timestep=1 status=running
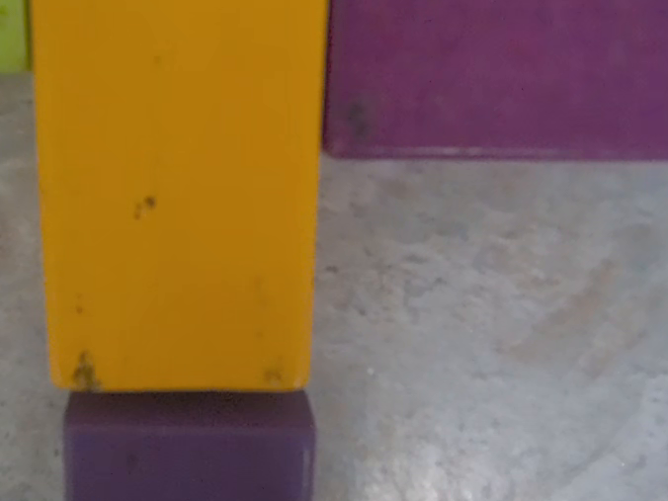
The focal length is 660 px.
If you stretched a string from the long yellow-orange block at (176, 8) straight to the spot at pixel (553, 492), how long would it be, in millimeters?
79 mm

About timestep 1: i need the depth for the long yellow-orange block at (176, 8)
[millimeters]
61 mm

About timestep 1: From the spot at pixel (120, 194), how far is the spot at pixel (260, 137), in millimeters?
15 mm

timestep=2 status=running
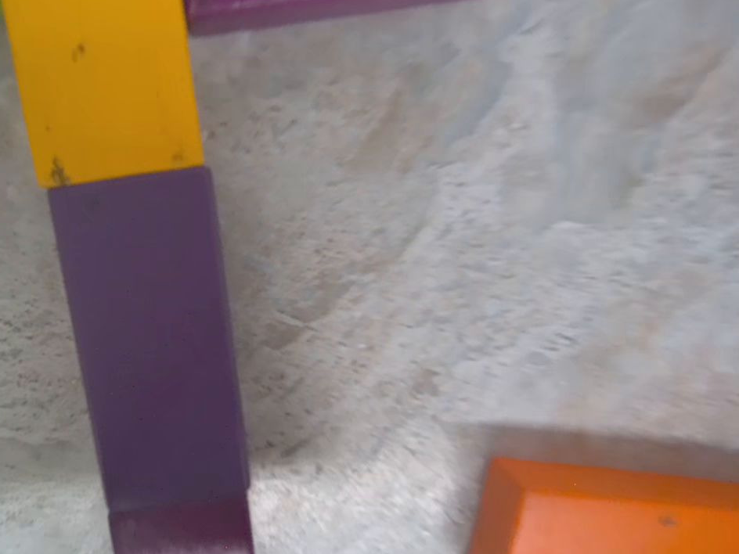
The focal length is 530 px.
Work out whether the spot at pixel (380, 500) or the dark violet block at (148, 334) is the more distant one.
the spot at pixel (380, 500)

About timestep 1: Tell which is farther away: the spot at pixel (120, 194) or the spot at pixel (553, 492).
the spot at pixel (553, 492)

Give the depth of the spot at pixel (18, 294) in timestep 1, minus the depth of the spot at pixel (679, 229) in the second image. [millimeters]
-52 mm

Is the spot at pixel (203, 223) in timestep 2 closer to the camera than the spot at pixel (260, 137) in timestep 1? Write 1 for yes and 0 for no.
0

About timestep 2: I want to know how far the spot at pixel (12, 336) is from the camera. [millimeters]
93 mm

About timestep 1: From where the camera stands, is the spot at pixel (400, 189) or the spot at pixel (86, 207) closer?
the spot at pixel (86, 207)

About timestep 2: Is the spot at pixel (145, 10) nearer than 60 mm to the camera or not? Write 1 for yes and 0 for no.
0

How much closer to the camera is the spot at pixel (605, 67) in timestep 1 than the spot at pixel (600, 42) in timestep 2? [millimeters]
46 mm

